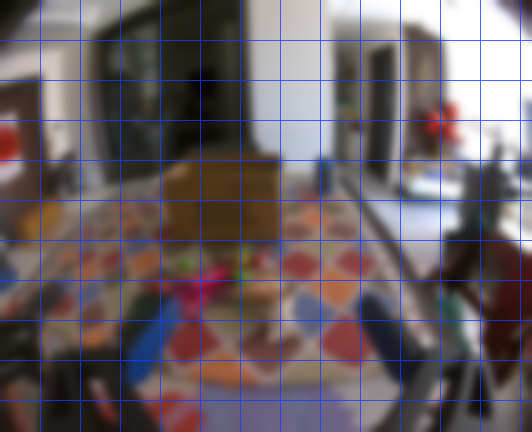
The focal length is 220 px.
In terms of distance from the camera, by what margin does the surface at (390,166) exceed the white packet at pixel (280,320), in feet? Around 7.6 ft.
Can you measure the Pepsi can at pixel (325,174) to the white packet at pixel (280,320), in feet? Around 1.6 ft.
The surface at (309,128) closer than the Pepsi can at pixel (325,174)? No.
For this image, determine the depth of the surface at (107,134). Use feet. Around 5.3 ft.
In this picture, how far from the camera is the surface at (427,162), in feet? Around 6.4 ft.
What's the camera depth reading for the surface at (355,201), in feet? Around 2.0 ft.
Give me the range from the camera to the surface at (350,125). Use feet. Around 11.4 ft.
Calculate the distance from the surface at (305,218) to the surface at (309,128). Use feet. Around 4.0 ft.
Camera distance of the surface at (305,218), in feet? Around 1.7 ft.
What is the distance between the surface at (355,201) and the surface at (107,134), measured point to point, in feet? Around 7.4 ft.
